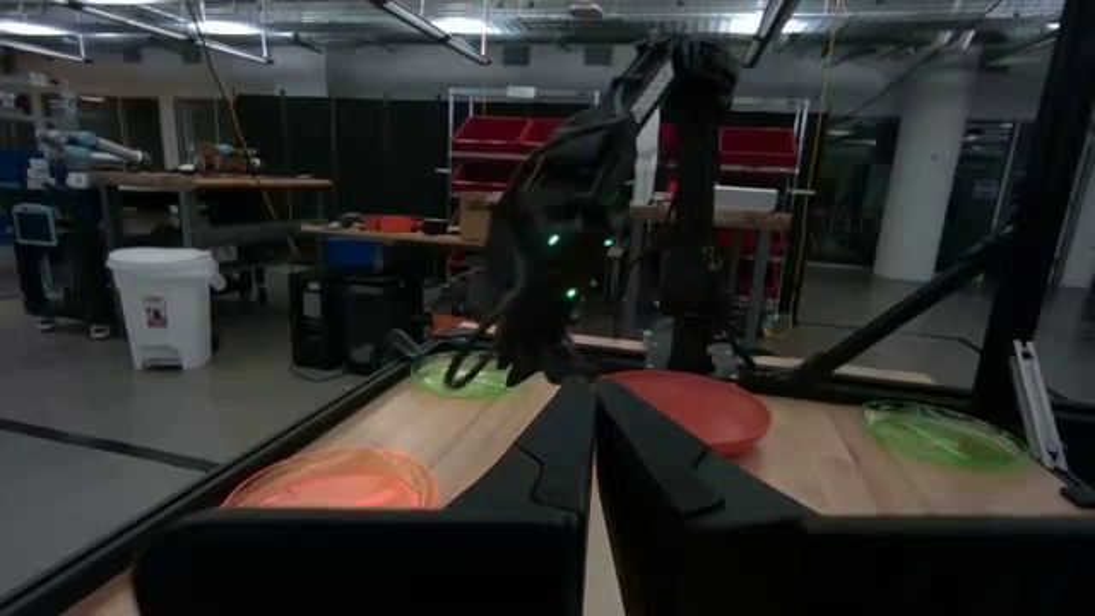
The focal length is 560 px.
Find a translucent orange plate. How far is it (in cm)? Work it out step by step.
Location: (351, 478)
Opposite edges: (250, 478), (433, 478)
Size in the image = 433 - 250 = 183 px
Real size ≈ 14.7 cm
Distance from the camera = focal length · real size / size in the image = 560 · 14.7 / 183 = 45.0 cm
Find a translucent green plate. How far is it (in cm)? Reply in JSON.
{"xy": [933, 433], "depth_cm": 62.0}
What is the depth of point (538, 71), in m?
5.10
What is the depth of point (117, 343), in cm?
337.3
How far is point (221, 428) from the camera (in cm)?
240.5
